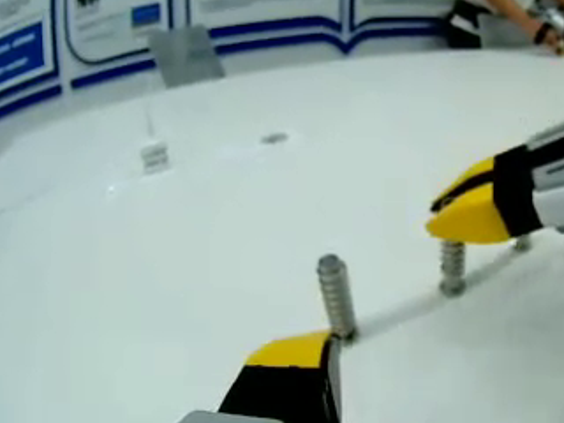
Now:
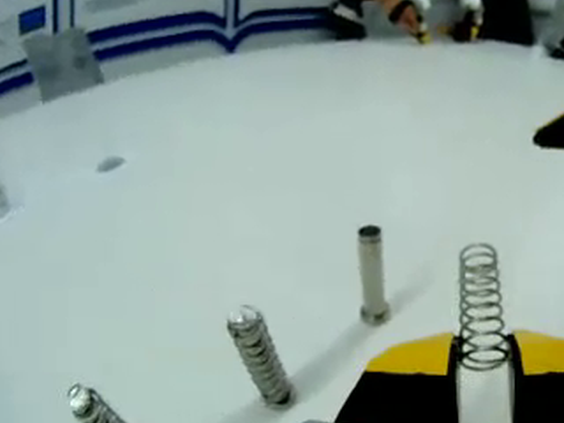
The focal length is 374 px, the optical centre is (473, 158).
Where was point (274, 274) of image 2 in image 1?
hidden
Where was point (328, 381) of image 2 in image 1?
[491, 283]
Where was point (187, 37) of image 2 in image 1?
[303, 39]
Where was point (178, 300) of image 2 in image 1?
[368, 232]
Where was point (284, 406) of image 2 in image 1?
[459, 296]
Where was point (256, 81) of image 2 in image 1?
[393, 83]
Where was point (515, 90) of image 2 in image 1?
out of view
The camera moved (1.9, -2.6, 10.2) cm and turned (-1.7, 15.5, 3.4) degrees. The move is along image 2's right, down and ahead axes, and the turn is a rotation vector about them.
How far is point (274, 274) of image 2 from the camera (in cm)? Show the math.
In image 1: hidden, so can't triangulate
Depth ≈ 20.4 cm
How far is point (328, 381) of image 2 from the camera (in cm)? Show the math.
In image 1: (491, 283)
Lens distortion: too large to triangulate
Depth ≈ 14.6 cm
